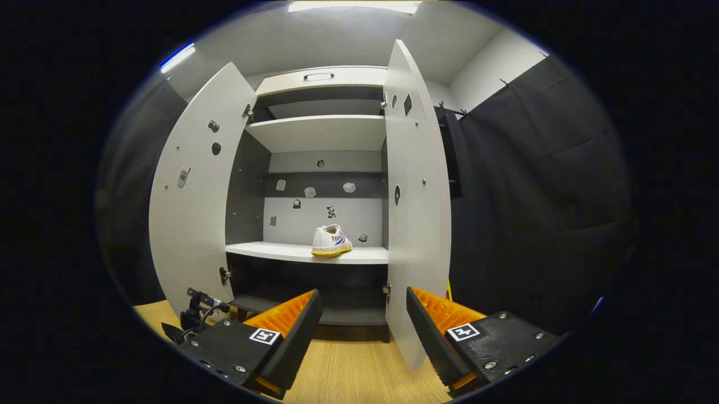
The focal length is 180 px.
Measured from the camera, the cabinet at (421, 198) is 9 in away.
The depth at the point at (374, 169) is 29 in.
The camera sees the point at (359, 138) at a depth of 25 in.
